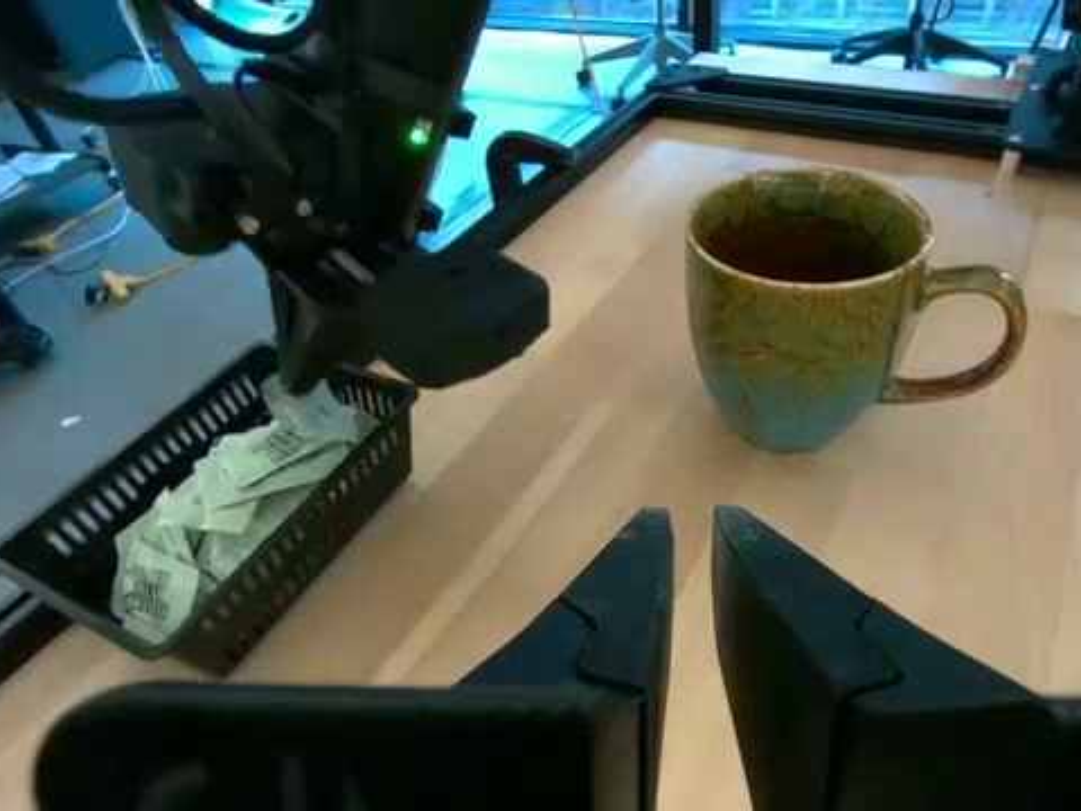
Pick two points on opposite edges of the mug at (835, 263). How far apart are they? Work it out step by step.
Physical size ≈ 11.7 cm
Endpoints: (801, 169), (887, 402)
Size in pixels = √((887 − 801)² + (402 − 169)²) = 248 px
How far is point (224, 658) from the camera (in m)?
0.29
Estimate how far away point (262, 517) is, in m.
0.31
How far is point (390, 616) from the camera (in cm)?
31.8
